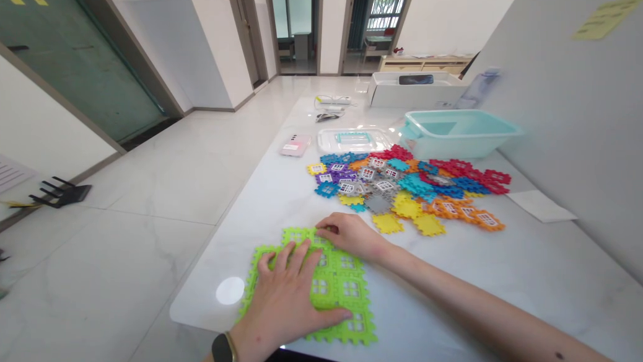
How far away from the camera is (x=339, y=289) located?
1.109ft

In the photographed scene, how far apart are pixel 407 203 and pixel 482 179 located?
0.807ft

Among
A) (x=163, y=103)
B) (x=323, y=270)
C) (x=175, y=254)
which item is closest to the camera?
(x=323, y=270)

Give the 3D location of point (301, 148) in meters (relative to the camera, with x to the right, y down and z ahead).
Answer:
(-0.068, -0.142, 0.610)

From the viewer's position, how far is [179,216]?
1.233 metres

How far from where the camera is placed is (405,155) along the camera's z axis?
58.6 cm

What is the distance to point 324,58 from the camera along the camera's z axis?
124.46 inches

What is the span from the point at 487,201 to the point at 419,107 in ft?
1.958

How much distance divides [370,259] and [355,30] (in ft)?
22.354

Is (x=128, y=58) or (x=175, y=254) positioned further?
(x=128, y=58)

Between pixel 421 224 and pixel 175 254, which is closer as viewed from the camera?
pixel 421 224

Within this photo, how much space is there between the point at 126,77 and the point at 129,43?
414 millimetres

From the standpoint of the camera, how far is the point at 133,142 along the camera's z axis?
6.759 ft

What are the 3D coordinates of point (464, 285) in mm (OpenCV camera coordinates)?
(182, 175, 297)

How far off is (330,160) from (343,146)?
94 mm

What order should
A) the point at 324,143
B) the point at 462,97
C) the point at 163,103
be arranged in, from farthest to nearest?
the point at 163,103 → the point at 462,97 → the point at 324,143

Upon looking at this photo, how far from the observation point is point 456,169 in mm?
554

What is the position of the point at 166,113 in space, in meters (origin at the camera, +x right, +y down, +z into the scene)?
(-2.101, -1.200, 2.245)

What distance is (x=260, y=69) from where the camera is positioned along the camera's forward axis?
9.832 ft

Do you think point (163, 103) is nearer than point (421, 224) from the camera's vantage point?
No

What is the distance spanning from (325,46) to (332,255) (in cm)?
410.0

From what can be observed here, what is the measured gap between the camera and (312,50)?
4826 millimetres

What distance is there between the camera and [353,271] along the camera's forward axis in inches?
14.10
